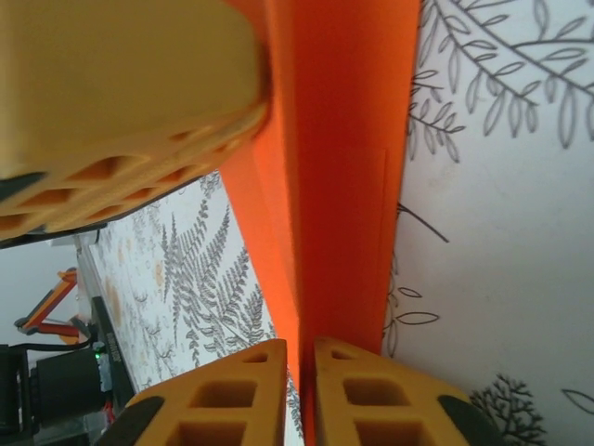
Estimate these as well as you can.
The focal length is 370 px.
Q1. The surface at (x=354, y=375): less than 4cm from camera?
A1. nope

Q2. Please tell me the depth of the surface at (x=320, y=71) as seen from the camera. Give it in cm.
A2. 7.8

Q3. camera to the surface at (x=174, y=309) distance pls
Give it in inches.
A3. 8.2

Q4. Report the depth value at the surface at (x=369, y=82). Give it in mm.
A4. 75

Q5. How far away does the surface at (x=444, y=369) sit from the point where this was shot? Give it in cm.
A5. 7.3

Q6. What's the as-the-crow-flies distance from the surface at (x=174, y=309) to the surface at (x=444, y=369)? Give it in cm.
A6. 17.0

